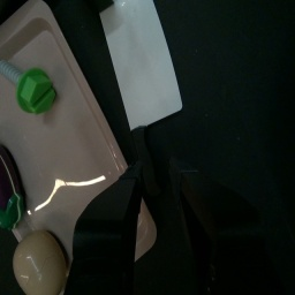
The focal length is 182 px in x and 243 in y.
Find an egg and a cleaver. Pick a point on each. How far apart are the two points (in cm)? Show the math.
Egg: at (37, 263), depth ≈ 17.6 cm
Cleaver: at (144, 64), depth ≈ 18.4 cm
Gap across the image ≈ 18.2 cm
Depth gap = 18.4 - 17.6 = 0.8 cm
Straight-line distance = sqrt(gap across the image^2 + depth gap^2) = sqrt(18.2^2 + 0.8^2) = 18.2 cm
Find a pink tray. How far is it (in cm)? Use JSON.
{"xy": [81, 127], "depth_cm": 19.5}
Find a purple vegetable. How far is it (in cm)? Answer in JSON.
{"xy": [7, 184], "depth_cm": 19.1}
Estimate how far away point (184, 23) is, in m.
0.178
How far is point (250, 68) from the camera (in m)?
0.176
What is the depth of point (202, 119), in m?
0.186
